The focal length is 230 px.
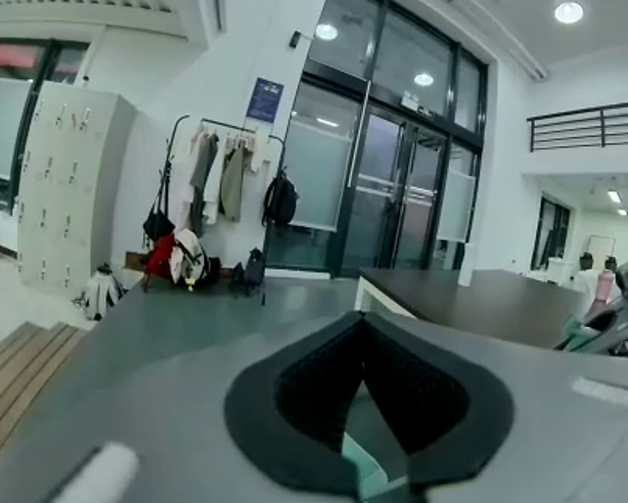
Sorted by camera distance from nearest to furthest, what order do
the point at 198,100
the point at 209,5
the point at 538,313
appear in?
the point at 538,313
the point at 209,5
the point at 198,100

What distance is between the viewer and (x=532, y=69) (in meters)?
2.881

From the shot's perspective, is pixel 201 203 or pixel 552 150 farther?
pixel 552 150

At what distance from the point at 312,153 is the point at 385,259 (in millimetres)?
1949

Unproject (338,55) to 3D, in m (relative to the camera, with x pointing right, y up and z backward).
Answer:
(0.231, 2.700, -2.554)

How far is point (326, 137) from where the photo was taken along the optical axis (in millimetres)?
2846

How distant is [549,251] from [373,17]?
27.383 feet

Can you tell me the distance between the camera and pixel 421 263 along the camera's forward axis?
3.831 meters

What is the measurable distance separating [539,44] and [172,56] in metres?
6.991

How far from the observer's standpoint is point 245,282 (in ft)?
7.553

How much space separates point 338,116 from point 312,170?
85.4cm

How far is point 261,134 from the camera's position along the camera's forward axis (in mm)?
2078

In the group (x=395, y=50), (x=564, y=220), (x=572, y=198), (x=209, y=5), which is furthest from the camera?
(x=564, y=220)

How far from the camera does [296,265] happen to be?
10.530ft

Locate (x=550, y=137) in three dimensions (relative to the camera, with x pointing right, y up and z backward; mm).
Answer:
(5078, 2261, -3073)

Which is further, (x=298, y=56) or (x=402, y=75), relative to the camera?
(x=402, y=75)

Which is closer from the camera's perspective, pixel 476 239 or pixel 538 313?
pixel 538 313

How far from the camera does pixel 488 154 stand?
3449mm

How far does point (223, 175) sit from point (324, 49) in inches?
91.47

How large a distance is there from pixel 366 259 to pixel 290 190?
1807mm

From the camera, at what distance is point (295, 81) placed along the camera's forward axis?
225.3 centimetres

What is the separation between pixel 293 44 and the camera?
6.802 feet

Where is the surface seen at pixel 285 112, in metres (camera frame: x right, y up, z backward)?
(-0.362, 1.496, -2.325)
